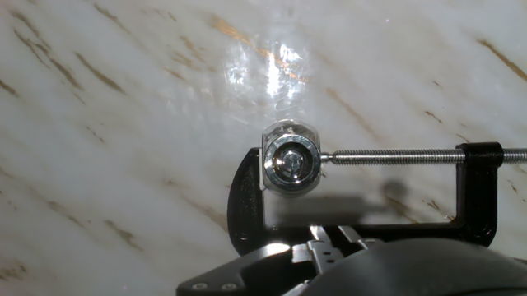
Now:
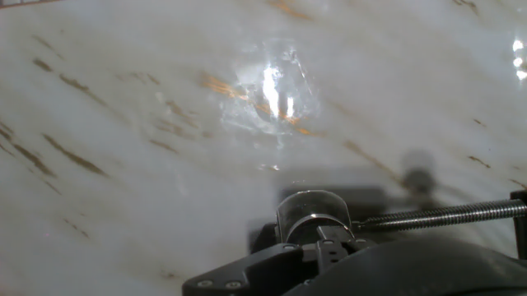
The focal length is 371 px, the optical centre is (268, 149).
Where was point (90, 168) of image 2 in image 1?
[111, 86]
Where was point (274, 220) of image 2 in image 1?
[259, 145]
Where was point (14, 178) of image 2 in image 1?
[46, 87]
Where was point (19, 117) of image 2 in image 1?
[56, 35]
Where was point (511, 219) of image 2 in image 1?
[454, 164]
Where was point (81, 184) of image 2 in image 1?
[103, 98]
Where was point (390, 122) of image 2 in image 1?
[365, 76]
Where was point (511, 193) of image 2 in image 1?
[457, 146]
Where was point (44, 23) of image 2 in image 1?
out of view
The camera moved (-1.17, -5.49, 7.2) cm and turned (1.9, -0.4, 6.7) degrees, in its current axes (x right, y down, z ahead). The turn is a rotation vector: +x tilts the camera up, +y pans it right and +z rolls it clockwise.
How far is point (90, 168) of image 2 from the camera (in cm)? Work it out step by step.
In image 1: (111, 86)
Lens distortion: small
Without the rotation = (111, 86) rotated by (-1.9, 0.4, -6.7) degrees = (109, 117)
Shift in y = 117 − 168 = -51 px
Pixels from centre = 117 − 149 = -32 px
Depth = (focal length × move down − pixels from centre × move ahead) / shift = (371 × (-5.49) − (-32) × 7.2) / (-51) = (-2036.79 − (-230.4)) / (-51) = -1806.39 / (-51) = 35.4 cm
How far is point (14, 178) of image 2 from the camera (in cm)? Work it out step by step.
In image 1: (46, 87)
Lens distortion: small
Without the rotation = (46, 87) rotated by (-1.9, 0.4, -6.7) degrees = (45, 126)
Shift in y = 126 − 178 = -52 px
Pixels from centre = 126 − 149 = -23 px
Depth = (focal length × move down − pixels from centre × move ahead) / shift = (371 × (-5.49) − (-23) × 7.2) / (-52) = (-2036.79 − (-165.6)) / (-52) = -1871.19 / (-52) = 36.0 cm
